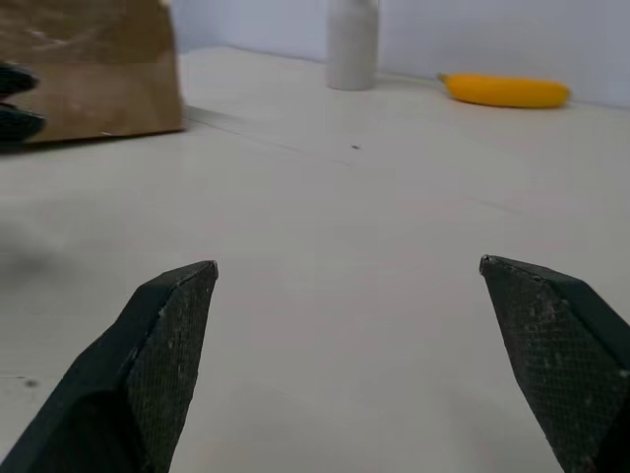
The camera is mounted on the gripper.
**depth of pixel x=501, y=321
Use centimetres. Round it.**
Its depth is about 9 cm.

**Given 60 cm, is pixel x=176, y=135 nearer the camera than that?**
Yes.

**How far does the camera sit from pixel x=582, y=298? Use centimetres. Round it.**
7 cm, roughly.

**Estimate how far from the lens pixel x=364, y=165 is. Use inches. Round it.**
It's roughly 13 in from the lens.

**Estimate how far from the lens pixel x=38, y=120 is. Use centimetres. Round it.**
It's about 18 cm away.

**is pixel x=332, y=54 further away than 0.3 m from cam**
Yes.

